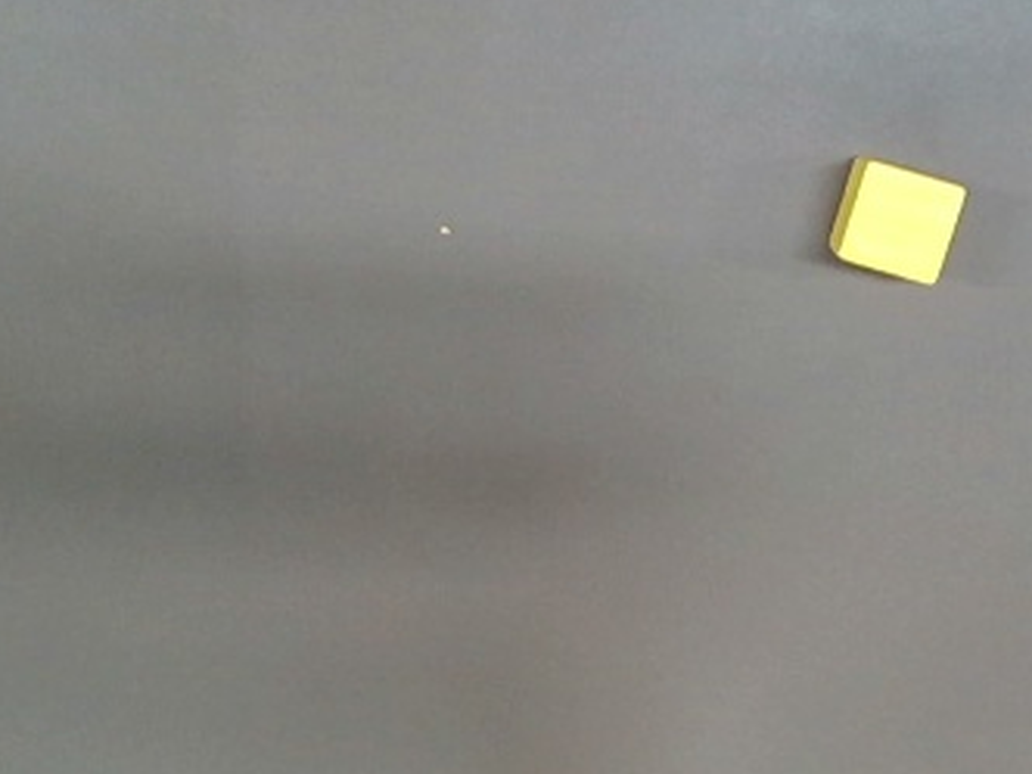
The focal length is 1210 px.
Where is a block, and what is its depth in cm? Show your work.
Position in the image: (899, 216)
Edge pixels: (836, 204), (952, 240)
Size in the image = √((952 − 836)² + (240 − 204)²) = 121 px
True size ≈ 5.8 cm
Distance = focal length × true size / size in the image = 1210 × 5.8 / 121 = 58.0 cm
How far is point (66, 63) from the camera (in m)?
0.611
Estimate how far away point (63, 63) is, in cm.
61.1
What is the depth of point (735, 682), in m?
0.687
